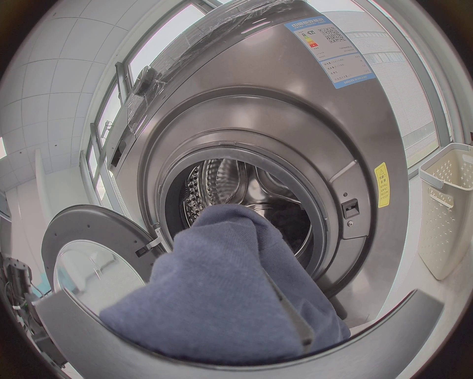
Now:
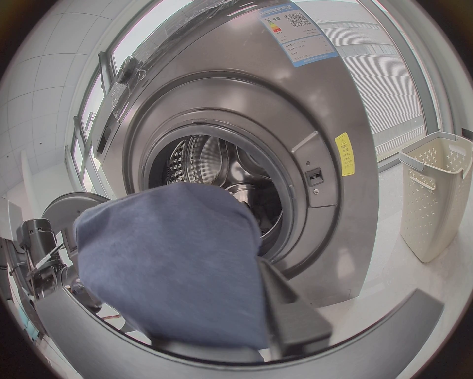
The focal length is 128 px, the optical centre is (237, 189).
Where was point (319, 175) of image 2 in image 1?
[355, 206]
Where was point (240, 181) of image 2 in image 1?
[258, 200]
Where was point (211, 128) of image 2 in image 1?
[240, 153]
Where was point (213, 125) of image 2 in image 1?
[243, 150]
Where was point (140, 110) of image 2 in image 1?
[159, 126]
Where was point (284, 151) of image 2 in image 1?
[320, 180]
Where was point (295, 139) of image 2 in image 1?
[333, 168]
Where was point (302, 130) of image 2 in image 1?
[340, 159]
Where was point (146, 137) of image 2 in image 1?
[164, 156]
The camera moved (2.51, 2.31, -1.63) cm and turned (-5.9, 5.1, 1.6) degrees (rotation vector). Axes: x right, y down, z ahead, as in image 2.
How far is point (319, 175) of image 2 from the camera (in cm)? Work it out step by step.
Match in image 1: (355, 206)
Lens distortion: too large to triangulate
Depth by eye ≈ 15.3 cm
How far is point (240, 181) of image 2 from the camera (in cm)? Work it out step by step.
Match in image 1: (258, 200)
Lens distortion: small
Corrected for the turn = (258, 200) rotated by (5.9, -5.1, -1.6) degrees = (246, 186)
Shift in x = 246 − 240 = 6 px, too small to triangulate
Depth by eye ≈ 49.0 cm
